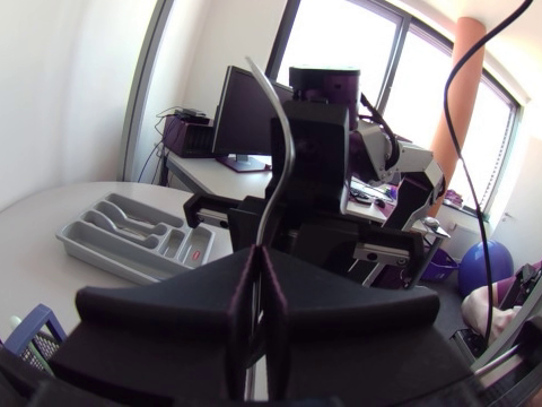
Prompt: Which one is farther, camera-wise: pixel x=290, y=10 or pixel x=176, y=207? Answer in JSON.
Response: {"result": "pixel x=290, y=10"}

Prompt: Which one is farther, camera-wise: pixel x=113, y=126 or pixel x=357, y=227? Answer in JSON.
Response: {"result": "pixel x=113, y=126"}

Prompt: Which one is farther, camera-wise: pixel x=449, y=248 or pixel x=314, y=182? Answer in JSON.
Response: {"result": "pixel x=449, y=248"}

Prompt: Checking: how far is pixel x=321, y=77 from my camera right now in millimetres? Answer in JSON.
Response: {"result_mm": 161}

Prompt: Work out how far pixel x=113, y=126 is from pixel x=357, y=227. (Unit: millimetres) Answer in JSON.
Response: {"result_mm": 1270}

